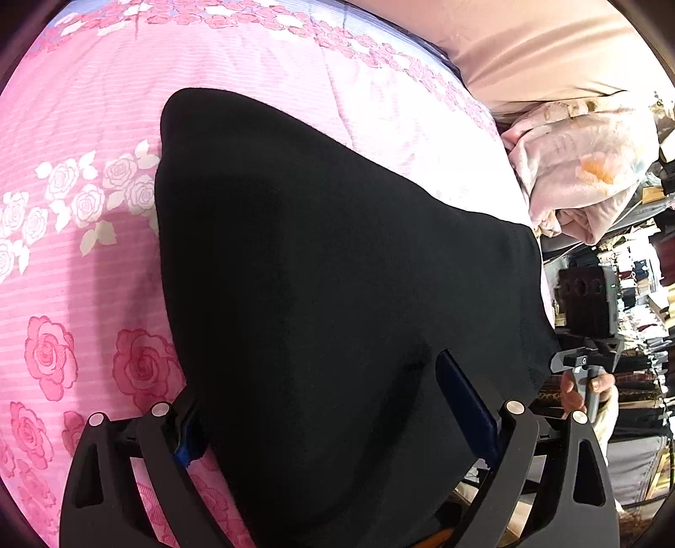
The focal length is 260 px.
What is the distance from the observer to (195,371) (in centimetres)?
8.4

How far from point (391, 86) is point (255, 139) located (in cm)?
24.6

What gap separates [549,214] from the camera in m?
0.55

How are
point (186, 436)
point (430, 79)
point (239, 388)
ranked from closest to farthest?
point (186, 436) < point (239, 388) < point (430, 79)

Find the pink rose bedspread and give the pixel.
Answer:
(85, 253)

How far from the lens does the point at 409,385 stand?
0.13 metres

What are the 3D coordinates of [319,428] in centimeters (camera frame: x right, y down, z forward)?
(-0.8, 6.1, 9.9)

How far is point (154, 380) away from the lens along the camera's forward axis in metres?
0.09

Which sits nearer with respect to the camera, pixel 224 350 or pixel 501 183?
pixel 224 350

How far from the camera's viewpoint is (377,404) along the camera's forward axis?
0.12 m

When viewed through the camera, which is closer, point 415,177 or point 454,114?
point 415,177

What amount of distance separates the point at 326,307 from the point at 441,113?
36.9 centimetres

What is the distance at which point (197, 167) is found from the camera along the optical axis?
0.10 metres

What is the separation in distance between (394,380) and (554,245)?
898 millimetres

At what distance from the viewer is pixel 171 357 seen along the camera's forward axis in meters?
0.10

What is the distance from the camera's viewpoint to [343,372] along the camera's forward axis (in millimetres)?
111

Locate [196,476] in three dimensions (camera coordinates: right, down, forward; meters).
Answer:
(-0.066, 0.091, 0.085)

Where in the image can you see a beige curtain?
(549, 51)

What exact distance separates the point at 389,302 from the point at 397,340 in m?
0.02

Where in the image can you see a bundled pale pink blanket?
[582,177]
